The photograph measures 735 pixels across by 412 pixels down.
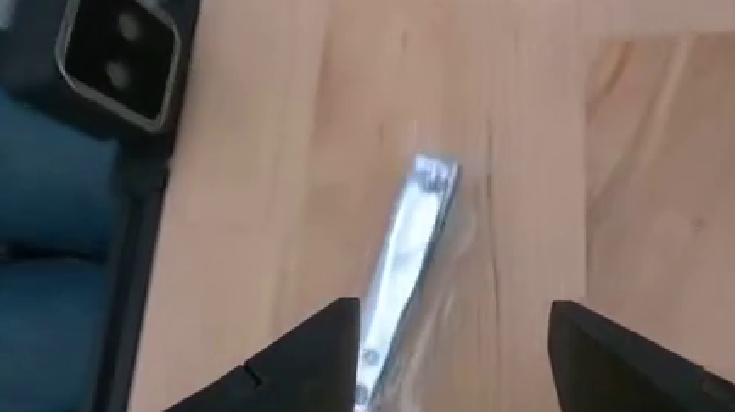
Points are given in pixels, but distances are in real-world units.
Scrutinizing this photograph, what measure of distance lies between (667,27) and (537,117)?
4.9 centimetres

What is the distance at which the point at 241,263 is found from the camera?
7.64 inches

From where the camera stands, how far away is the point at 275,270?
18.9cm

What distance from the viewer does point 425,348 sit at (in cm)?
16.6

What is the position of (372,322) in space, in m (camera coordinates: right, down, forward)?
(0.002, 0.035, 0.163)

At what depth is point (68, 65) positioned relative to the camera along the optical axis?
0.175m

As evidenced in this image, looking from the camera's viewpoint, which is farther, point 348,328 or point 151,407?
point 151,407

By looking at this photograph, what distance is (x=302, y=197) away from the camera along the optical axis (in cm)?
19.3

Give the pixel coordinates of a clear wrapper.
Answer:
(404, 283)

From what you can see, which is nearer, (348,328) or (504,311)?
(348,328)

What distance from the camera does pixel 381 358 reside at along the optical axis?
6.32 inches

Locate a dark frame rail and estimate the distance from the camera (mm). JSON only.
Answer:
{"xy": [129, 273], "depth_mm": 207}

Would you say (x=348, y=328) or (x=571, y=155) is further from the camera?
(x=571, y=155)

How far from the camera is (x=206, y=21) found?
0.228m

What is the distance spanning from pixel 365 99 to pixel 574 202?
0.262 feet

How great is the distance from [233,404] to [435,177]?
0.112 m

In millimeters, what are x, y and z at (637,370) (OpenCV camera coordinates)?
(36, 22, 71)

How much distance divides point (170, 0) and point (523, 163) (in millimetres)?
157

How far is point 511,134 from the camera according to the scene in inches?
6.88
